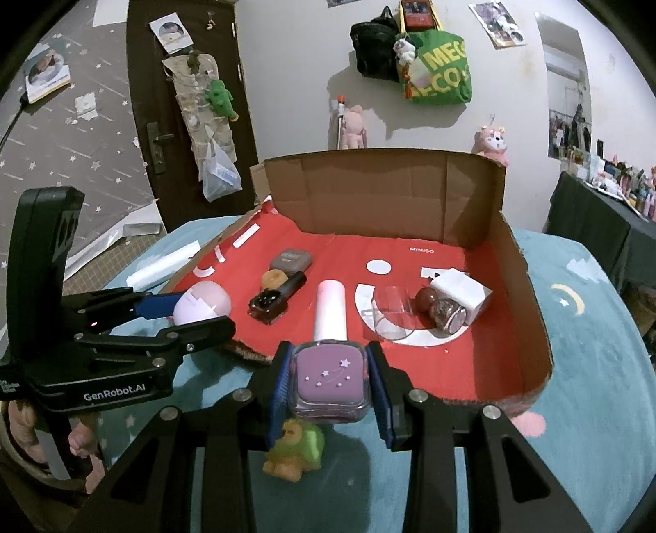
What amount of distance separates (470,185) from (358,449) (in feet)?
1.075

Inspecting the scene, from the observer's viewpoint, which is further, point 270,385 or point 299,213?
point 299,213

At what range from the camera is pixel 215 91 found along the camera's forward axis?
0.925 metres

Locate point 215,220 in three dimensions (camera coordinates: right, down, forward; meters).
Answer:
(-0.293, -0.167, 0.592)

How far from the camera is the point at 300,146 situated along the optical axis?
135.7 cm

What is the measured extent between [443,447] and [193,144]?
1.398m

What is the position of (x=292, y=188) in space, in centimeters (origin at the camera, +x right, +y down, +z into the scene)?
(-6.0, -15.7, 38.6)

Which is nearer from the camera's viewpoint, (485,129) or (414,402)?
(414,402)

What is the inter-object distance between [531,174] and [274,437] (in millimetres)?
1490

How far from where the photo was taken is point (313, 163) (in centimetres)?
34.7

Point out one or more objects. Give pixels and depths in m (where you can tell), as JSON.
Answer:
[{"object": "clear holder", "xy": [392, 313]}, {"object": "dark bottle", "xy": [275, 301], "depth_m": 0.263}, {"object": "white block", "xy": [461, 291], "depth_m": 0.230}, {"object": "purple nail polish bottle", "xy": [330, 375], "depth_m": 0.100}]

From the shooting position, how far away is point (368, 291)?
0.937 feet

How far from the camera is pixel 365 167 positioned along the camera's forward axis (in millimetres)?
325

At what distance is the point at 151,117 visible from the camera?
73.4 cm

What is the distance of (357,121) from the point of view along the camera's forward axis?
108.0 centimetres

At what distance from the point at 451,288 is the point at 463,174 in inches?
6.35

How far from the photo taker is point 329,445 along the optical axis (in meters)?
0.159

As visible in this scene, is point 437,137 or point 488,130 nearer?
point 488,130
